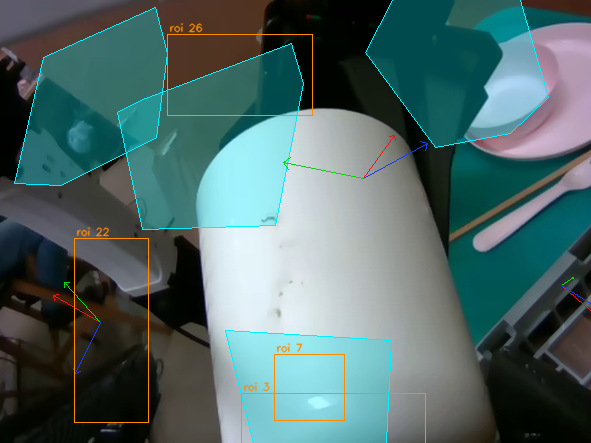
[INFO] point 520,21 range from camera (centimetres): 50.2
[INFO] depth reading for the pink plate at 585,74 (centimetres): 41.3
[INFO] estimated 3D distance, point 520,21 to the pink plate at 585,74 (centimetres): 13.7
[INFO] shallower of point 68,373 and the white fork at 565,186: white fork at 565,186
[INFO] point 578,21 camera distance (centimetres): 45.0
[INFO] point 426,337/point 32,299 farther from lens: point 32,299
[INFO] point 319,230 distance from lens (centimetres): 9.0
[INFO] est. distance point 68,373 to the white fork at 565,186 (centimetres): 221.9
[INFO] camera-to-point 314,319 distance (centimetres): 7.9
